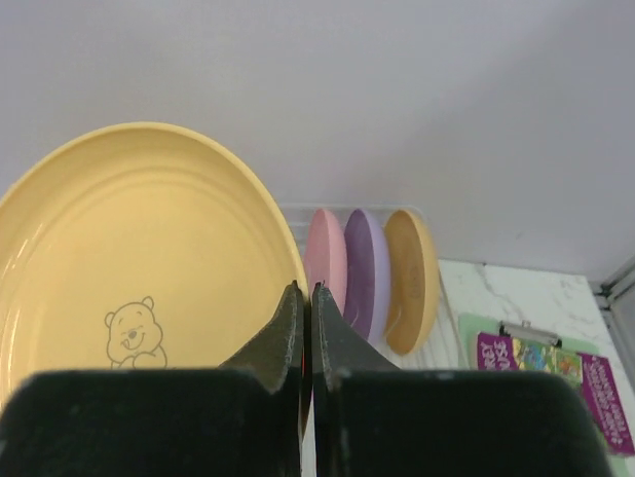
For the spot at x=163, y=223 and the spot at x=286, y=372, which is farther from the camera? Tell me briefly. Probably the spot at x=163, y=223.
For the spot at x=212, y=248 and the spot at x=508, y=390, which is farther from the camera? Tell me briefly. Probably the spot at x=212, y=248.
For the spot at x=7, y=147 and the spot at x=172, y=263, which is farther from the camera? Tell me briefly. Probably the spot at x=7, y=147.
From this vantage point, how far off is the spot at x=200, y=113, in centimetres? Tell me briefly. About 52.0 centimetres.
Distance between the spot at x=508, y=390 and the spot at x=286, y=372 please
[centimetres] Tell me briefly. ~4.8 centimetres
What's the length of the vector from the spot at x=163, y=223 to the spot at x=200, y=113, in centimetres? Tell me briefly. The distance is about 36.8 centimetres.
